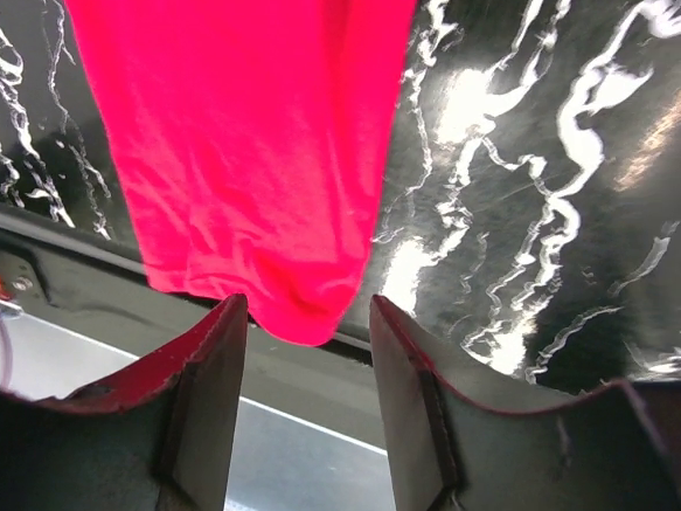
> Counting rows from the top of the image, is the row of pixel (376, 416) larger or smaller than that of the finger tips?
Larger.
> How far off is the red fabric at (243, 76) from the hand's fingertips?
13.2 cm.
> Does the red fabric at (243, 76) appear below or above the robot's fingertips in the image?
Above.
